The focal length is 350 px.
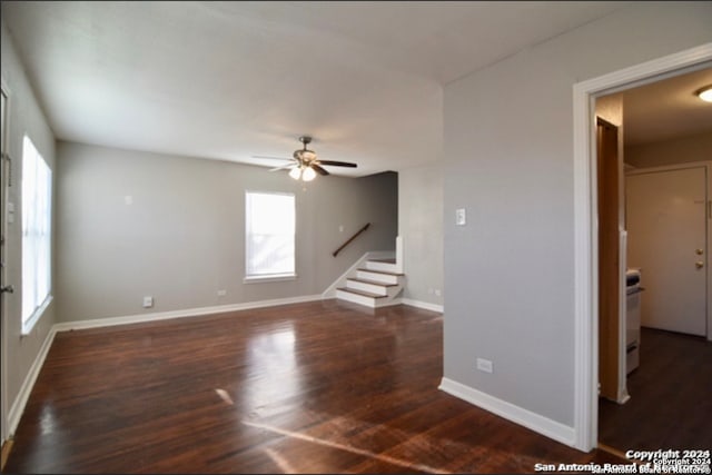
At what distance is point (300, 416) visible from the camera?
248 centimetres

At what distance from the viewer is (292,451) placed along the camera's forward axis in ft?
6.82

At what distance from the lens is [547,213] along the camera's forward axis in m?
2.27

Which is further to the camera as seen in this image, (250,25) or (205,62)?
(205,62)

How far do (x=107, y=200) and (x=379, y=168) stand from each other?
4.34m

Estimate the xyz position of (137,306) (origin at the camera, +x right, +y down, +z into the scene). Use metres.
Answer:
(-3.22, 1.02, 5.19)

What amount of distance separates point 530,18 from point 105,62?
2854 millimetres

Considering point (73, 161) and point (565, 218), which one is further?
point (73, 161)

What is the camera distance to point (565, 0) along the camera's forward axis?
73.3 inches

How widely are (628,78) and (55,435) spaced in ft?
13.2

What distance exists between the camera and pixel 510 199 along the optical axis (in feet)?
8.12

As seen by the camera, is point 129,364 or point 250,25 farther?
point 129,364

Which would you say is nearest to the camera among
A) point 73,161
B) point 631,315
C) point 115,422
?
point 115,422

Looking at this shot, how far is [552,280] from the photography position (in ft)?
7.39

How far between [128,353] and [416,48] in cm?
409

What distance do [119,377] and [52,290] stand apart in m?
2.28

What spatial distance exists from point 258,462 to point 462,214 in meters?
2.16

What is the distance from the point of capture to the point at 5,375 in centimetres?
204

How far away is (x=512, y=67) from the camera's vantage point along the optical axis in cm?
246

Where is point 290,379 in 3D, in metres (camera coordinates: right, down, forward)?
(-0.58, 1.27, 3.13)

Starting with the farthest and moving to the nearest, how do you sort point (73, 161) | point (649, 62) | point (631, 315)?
1. point (73, 161)
2. point (631, 315)
3. point (649, 62)

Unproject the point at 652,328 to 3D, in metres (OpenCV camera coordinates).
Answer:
(4.11, 1.26, 4.88)

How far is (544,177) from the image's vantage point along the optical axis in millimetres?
2289
